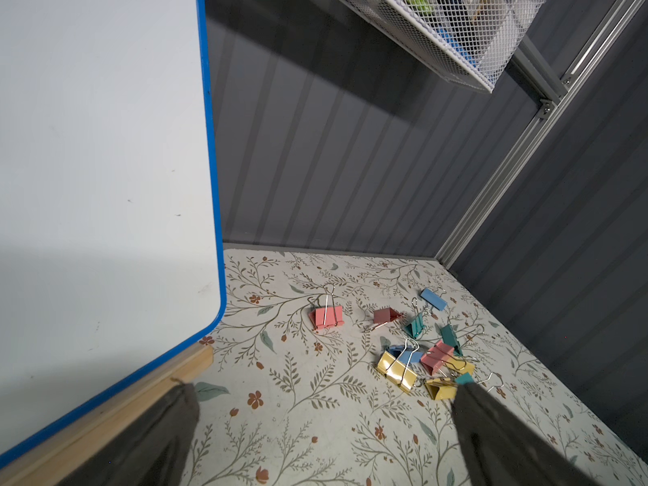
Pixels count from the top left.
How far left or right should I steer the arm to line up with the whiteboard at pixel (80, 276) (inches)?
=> left 4.8 in
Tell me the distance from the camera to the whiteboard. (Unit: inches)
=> 5.4 in
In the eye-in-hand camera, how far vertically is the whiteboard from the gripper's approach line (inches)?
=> up 0.5 in
